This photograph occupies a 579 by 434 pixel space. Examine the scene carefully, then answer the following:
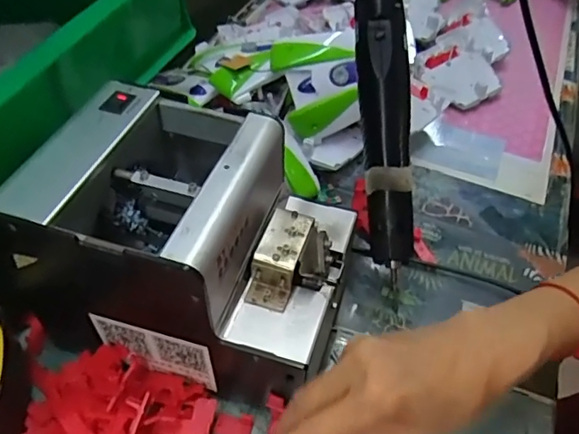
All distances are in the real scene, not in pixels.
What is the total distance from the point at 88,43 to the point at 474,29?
439mm

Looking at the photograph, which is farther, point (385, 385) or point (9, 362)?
point (9, 362)

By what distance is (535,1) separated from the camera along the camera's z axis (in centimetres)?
73.7

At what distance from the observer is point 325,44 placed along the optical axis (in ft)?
1.58

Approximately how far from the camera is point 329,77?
1.570ft

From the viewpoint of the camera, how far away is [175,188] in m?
0.31

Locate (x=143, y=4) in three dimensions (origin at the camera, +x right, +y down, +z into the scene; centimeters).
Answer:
(-11.8, -17.3, 43.9)

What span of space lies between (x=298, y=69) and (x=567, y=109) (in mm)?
332

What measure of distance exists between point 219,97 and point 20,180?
22.9cm

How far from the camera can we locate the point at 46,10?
1.529 ft

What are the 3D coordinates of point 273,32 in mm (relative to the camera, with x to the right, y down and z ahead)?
(-17, -212, 607)

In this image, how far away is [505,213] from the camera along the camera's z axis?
479 mm

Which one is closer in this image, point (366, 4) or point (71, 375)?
point (71, 375)

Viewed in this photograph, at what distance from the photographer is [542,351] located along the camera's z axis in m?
0.28

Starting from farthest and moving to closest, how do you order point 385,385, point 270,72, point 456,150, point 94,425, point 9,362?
point 456,150 > point 270,72 > point 9,362 > point 94,425 > point 385,385

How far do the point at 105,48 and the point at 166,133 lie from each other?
0.13 m

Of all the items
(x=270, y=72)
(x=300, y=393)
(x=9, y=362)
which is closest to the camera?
(x=300, y=393)

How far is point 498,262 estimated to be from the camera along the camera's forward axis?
43.8cm

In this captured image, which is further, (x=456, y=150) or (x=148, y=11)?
(x=456, y=150)

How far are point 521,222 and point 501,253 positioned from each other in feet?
0.16

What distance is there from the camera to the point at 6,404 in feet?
1.09

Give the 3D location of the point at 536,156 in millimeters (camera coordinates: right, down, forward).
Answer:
(257, -63, 526)
